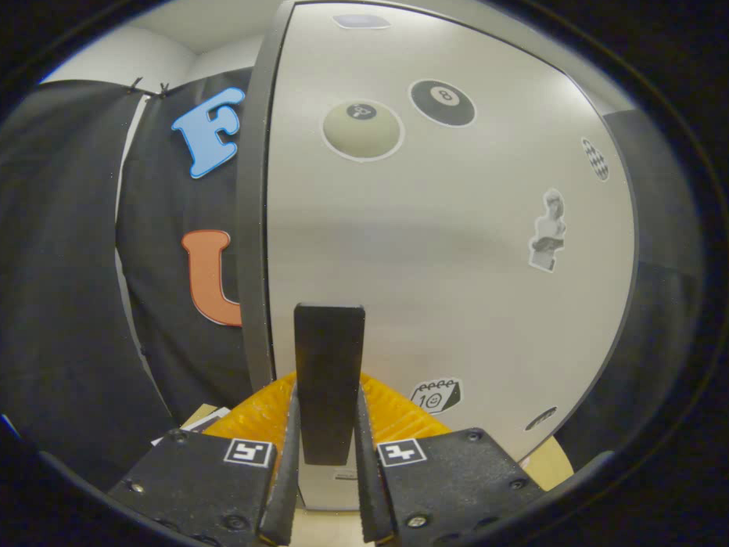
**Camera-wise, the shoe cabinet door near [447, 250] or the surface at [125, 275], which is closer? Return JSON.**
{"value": "shoe cabinet door near [447, 250]"}

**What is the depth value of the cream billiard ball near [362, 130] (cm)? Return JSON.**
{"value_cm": 14.5}

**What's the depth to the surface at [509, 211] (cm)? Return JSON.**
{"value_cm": 16.1}

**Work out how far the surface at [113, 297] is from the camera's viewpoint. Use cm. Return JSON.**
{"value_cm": 55.6}

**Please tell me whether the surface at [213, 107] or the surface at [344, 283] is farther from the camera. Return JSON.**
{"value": "surface at [213, 107]"}

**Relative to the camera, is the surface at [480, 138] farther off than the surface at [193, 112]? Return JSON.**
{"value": false}

